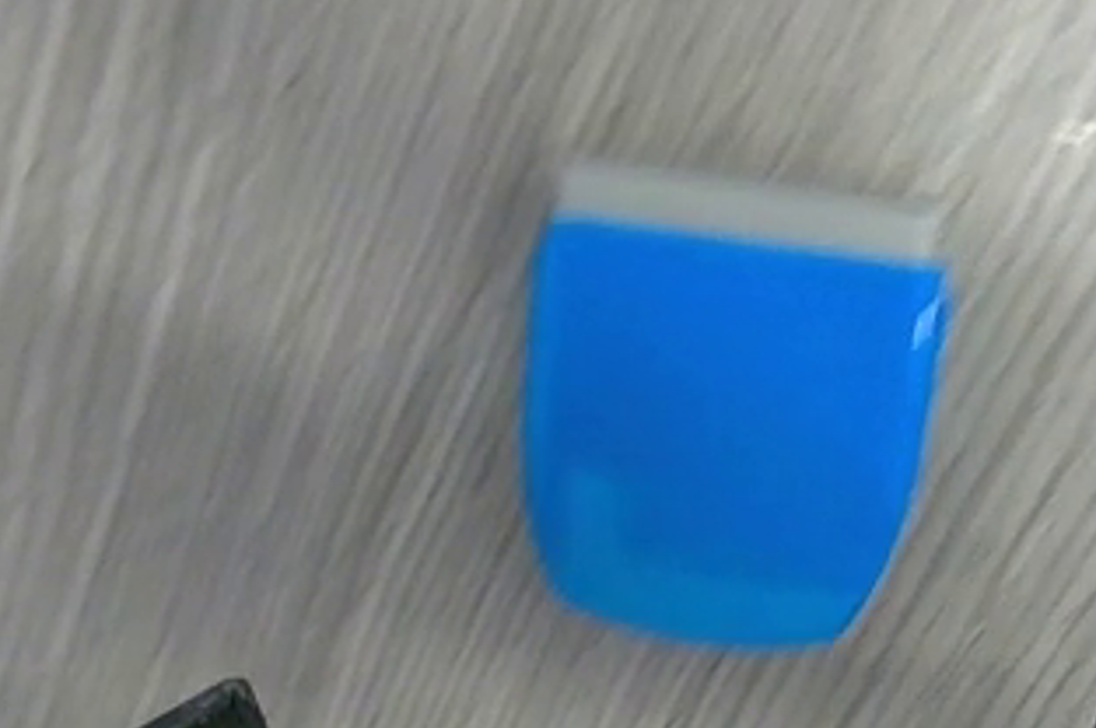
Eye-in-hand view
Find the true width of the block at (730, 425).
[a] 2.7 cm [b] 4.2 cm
[b]
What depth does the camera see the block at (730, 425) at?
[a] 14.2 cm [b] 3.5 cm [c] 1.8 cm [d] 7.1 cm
[a]
